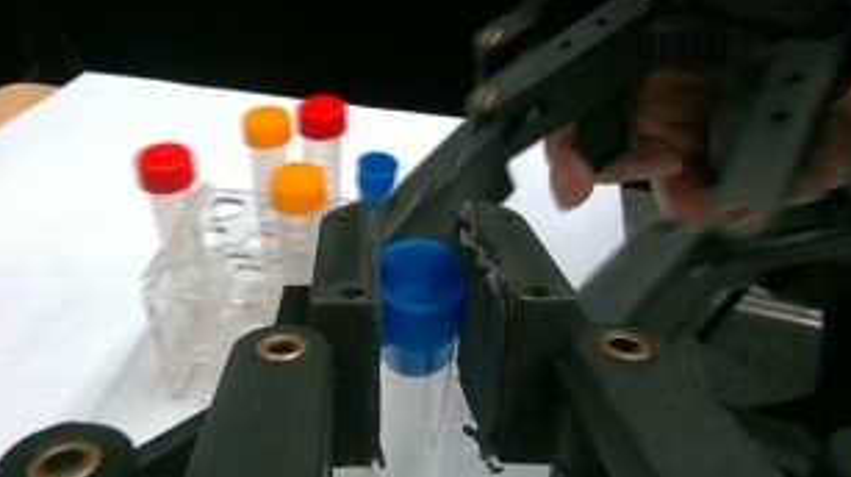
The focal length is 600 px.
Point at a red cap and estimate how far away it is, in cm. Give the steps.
Location: (167, 156)
Endpoints: (140, 171), (193, 164)
Apparent span = √((193 − 140)² + (171 − 164)²) = 53 px
Actual span ≈ 1.8 cm
Depth = focal length × actual span / apparent span = 600 × 1.8 / 53 = 20.4 cm
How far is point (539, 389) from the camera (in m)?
0.077
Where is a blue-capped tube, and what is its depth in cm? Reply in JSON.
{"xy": [422, 289], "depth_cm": 9.5}
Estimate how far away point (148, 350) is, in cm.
31.2
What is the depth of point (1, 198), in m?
0.421
